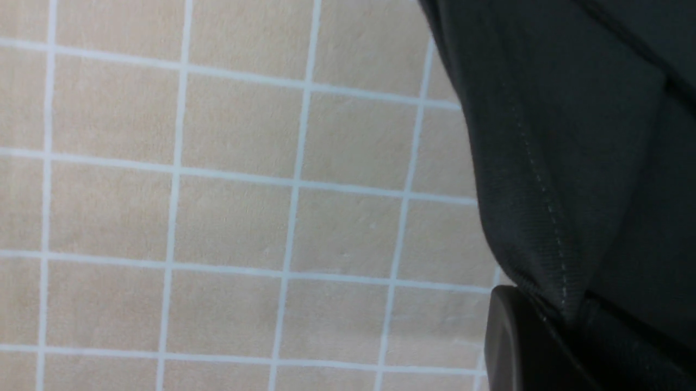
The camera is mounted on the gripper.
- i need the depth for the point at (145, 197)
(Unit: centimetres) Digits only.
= 19.6
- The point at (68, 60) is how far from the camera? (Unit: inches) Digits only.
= 7.2
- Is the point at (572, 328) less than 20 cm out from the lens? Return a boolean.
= true
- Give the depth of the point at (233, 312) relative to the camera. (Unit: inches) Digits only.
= 8.3
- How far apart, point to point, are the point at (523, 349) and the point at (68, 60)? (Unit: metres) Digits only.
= 0.183
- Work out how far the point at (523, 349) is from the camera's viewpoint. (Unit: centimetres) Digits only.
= 9.0
